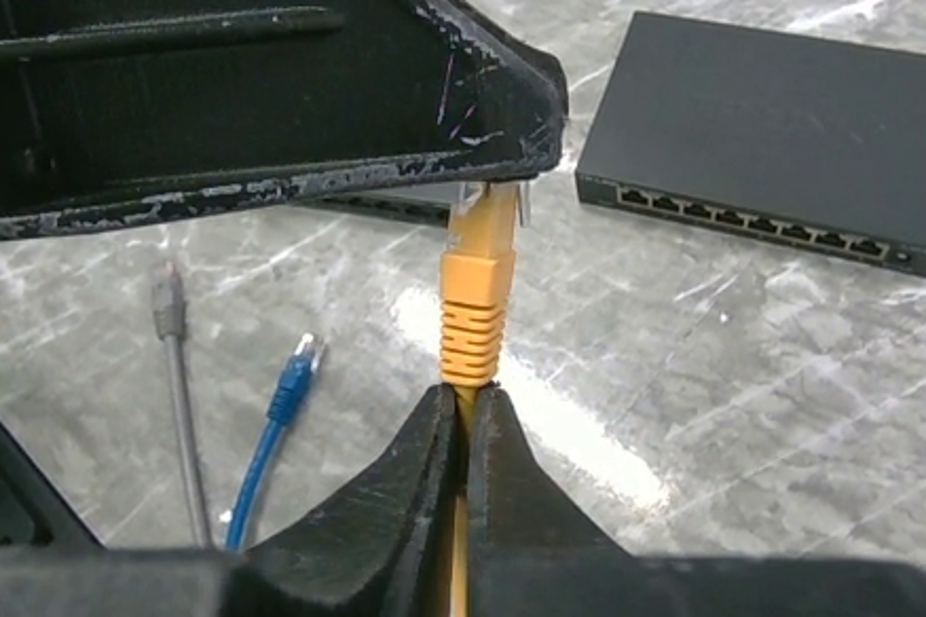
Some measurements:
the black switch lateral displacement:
Right 13 centimeters
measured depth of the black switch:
37 centimeters
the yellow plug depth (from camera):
13 centimeters
